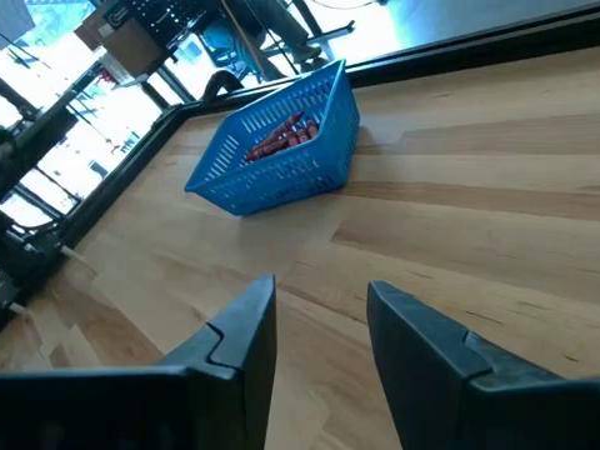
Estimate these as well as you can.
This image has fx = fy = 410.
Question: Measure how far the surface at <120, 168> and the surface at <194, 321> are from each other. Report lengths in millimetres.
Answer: about 505 millimetres

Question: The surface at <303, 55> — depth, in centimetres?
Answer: about 322.4 centimetres

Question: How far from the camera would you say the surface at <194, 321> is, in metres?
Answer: about 0.334 metres

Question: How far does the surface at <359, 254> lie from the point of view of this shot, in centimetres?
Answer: about 27.5 centimetres

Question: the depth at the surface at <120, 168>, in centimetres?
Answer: about 73.7 centimetres

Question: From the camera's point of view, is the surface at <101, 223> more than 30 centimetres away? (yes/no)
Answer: yes

